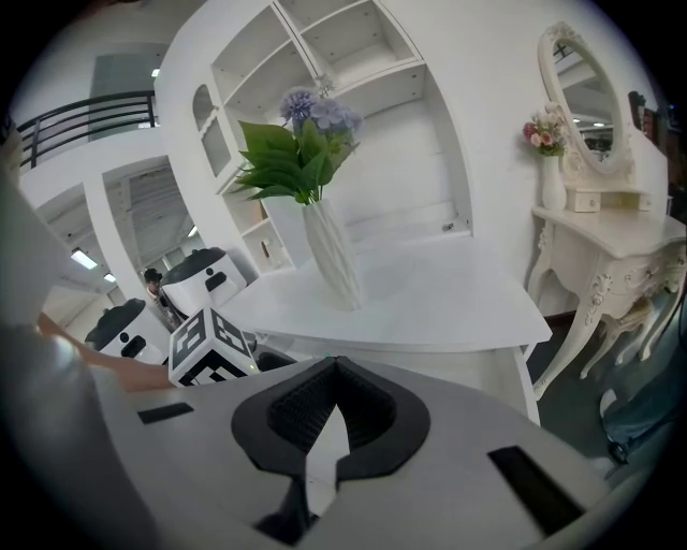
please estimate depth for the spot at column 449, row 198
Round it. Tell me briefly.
Roughly 54 centimeters from the viewpoint.
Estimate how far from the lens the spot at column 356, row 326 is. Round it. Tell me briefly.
I'd estimate 28 centimeters.
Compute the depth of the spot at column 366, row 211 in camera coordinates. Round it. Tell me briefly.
Close to 70 centimeters.
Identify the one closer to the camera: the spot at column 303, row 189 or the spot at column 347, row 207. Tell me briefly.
The closer one is the spot at column 303, row 189.
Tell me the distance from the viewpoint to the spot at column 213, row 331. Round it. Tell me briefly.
About 12 centimeters.
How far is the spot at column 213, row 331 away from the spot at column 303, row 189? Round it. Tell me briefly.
Roughly 21 centimeters.
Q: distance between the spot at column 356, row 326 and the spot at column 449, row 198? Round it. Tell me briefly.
I'd say 62 centimeters.
